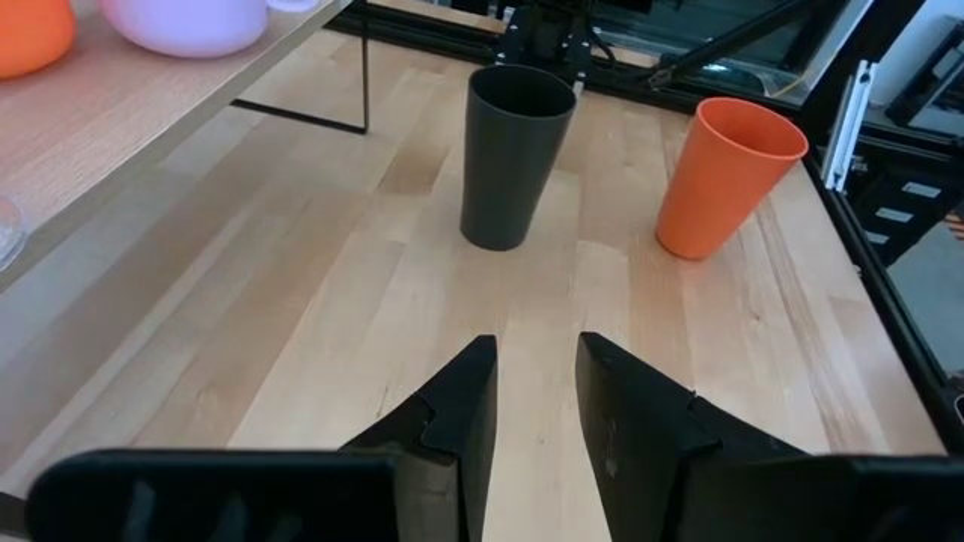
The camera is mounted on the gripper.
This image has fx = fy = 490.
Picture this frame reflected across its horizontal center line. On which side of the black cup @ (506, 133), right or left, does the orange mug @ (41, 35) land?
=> Left.
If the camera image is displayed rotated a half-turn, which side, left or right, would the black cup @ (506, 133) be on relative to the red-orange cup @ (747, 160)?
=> Right.
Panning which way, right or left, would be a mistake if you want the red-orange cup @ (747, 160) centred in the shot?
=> Left.
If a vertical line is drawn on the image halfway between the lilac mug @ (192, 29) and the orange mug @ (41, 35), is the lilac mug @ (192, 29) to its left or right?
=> Right.
